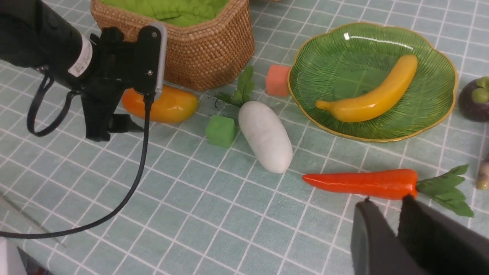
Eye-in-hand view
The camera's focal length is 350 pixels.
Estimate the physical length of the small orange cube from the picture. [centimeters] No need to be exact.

5 centimetres

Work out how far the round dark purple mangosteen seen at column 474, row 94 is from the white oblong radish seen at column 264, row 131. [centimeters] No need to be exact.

30 centimetres

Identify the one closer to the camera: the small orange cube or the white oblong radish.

The white oblong radish

